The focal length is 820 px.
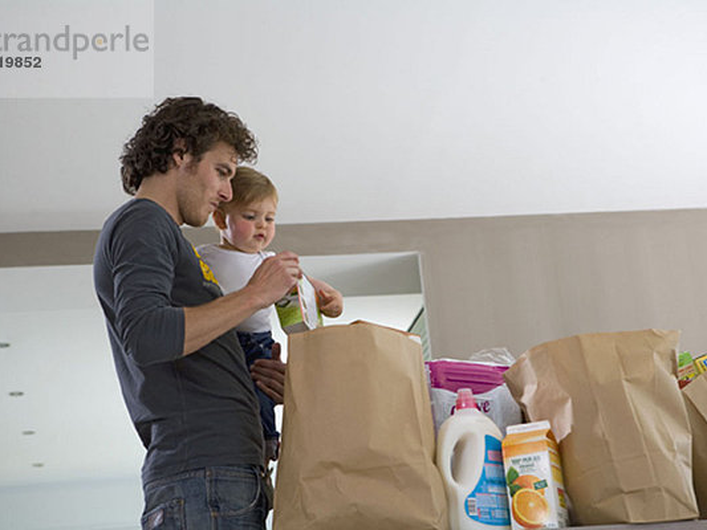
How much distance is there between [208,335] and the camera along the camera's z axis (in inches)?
48.3

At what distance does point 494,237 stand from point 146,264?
262 cm

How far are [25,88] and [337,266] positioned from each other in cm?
162

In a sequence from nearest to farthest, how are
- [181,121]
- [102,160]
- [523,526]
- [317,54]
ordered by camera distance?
[523,526] → [181,121] → [317,54] → [102,160]

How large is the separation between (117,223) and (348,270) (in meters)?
2.53

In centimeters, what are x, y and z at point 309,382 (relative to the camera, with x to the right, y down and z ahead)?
(-6, 17, 116)

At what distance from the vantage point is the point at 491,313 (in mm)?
3566

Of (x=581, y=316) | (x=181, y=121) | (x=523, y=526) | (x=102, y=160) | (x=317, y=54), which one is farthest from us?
(x=581, y=316)

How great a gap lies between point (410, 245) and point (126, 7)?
1.77 metres

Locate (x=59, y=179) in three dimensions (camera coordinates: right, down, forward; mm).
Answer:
(-1121, -326, 3116)

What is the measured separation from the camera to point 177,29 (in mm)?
2360

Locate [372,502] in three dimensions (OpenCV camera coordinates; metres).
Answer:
(0.02, 0.31, 1.07)

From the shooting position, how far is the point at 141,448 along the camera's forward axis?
692 cm

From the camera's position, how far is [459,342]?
3.51 metres

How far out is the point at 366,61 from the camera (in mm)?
2576

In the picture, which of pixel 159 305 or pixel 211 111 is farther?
pixel 211 111

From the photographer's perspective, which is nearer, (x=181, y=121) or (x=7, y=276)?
(x=181, y=121)

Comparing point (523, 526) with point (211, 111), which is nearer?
point (523, 526)

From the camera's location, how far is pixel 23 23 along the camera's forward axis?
7.59 ft

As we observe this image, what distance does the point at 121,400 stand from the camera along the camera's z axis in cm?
574

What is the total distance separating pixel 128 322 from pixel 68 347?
3.86 meters

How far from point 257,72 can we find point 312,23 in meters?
0.31

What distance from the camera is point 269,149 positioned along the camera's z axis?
305 centimetres
